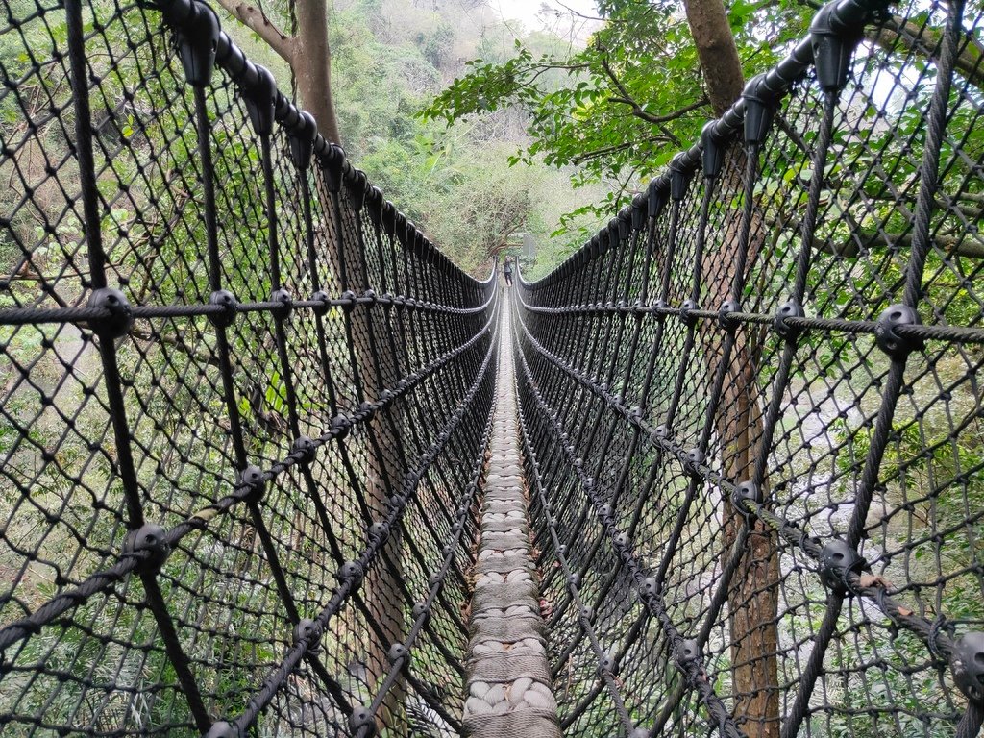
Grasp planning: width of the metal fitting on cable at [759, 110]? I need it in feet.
0.2 ft
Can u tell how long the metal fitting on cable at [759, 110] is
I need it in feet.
0.4 ft
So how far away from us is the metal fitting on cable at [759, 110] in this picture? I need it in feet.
5.5 ft
